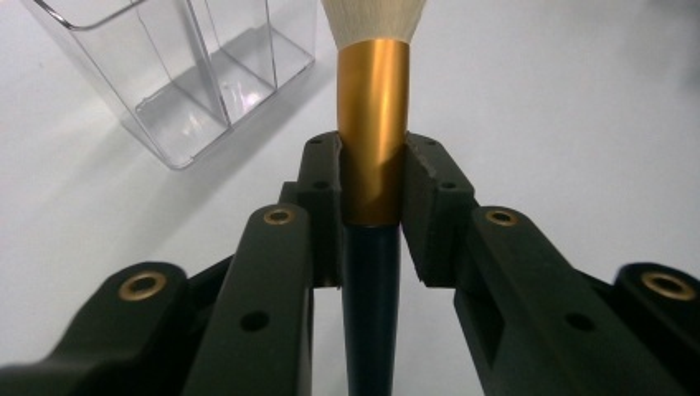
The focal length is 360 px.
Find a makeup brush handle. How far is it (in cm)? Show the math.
Location: (370, 263)
Opposite edges: (344, 311), (397, 311)
Apparent size = 397 − 344 = 53 px
Actual size ≈ 1.7 cm
Depth = focal length × actual size / apparent size = 360 × 1.7 / 53 = 11.5 cm
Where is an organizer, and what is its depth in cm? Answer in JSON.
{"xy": [185, 61], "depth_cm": 16.4}
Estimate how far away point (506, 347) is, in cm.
6.2
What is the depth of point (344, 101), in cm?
10.6
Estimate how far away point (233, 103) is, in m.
0.214
